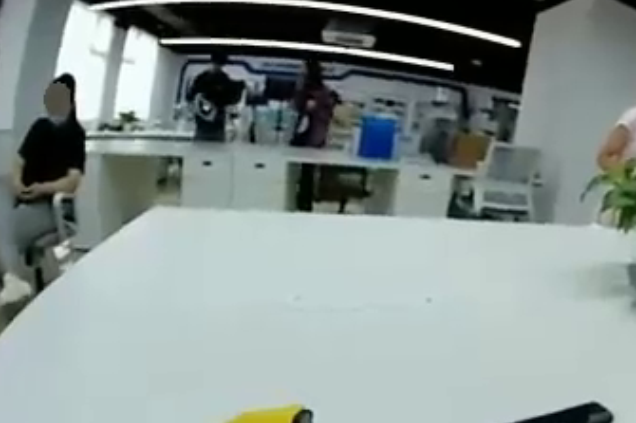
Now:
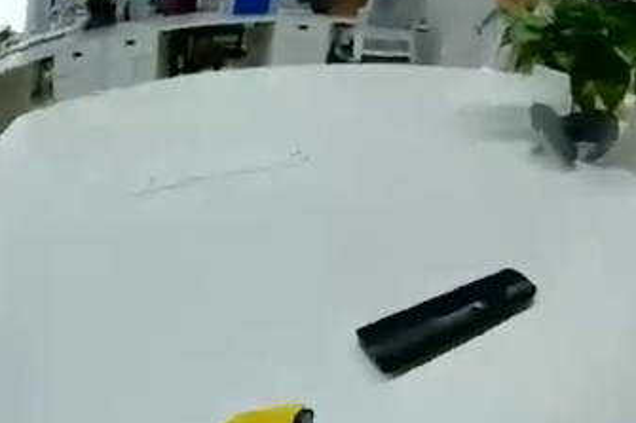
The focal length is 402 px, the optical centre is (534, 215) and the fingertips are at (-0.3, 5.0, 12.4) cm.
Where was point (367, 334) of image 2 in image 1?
out of view
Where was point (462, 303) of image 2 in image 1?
out of view
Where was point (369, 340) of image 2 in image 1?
out of view
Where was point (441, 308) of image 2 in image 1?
out of view
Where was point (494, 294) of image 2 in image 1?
[578, 420]
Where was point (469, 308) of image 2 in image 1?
out of view
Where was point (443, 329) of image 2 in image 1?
out of view
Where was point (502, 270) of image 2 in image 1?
[588, 402]
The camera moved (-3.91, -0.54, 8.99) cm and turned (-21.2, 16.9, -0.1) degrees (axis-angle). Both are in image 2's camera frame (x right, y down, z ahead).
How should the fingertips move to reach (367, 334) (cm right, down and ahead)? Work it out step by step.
Same point in image 1: out of view, so can't triangulate
Depth ≈ 24.0 cm
Right of the camera ≈ -11.0 cm
Down from the camera ≈ 7.9 cm
From the fingertips = (right, down, depth) - fingertips = (-11.0, 7.9, 24.0) - (-0.3, 5.0, 12.4) = (-10.7, 2.9, 11.6) cm
Between the fingers? no
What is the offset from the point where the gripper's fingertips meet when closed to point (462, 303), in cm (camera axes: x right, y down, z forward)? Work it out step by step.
Same point in image 1: out of view, so can't triangulate
Depth ≈ 29.2 cm
Right of the camera ≈ -5.4 cm
Down from the camera ≈ 6.6 cm
From the fingertips = (right, down, depth) - fingertips = (-5.4, 6.6, 29.2) - (-0.3, 5.0, 12.4) = (-5.1, 1.6, 16.8) cm
Between the fingers? no
